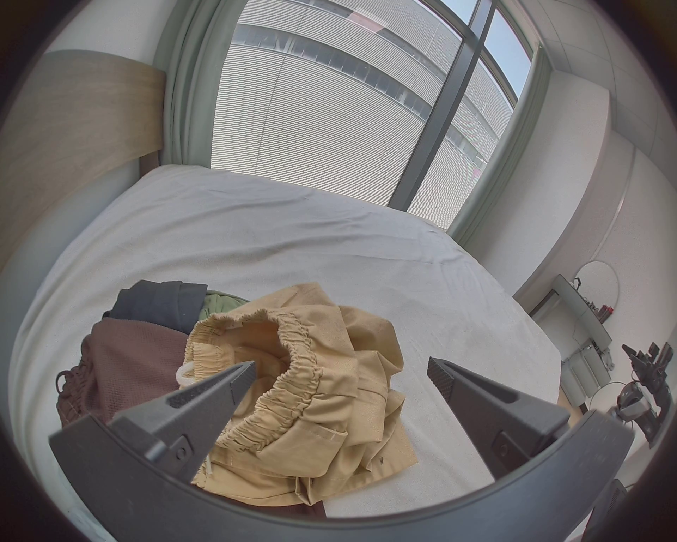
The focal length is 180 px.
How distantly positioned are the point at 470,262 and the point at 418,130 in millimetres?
1030

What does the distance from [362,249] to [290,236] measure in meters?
0.231

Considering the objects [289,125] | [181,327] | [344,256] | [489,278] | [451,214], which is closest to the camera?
[181,327]

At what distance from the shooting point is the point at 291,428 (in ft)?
0.316

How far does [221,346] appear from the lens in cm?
16.3

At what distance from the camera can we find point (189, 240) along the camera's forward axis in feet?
1.100

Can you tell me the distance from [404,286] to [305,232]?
329 millimetres

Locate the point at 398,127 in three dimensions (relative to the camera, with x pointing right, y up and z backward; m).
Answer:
(0.425, 1.008, -1.046)

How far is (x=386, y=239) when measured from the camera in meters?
0.735

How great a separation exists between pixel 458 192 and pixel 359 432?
197.3cm

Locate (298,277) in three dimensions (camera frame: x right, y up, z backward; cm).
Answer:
(-8.4, -1.4, -38.1)

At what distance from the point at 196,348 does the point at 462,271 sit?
1015mm

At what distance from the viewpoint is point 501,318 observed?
583 mm

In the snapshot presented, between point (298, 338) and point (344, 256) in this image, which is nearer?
point (298, 338)

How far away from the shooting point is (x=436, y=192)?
55.04 inches

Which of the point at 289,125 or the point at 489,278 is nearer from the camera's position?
the point at 289,125

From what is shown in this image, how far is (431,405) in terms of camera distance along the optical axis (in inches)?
9.88

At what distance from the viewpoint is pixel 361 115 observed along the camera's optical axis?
3.037ft

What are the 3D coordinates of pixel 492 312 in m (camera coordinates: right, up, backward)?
(0.616, -0.166, -0.586)

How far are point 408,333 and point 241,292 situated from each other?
34.3 cm

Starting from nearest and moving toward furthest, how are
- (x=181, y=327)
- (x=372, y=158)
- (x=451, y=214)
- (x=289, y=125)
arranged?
(x=181, y=327), (x=289, y=125), (x=372, y=158), (x=451, y=214)

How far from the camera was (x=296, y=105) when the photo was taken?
0.779 m
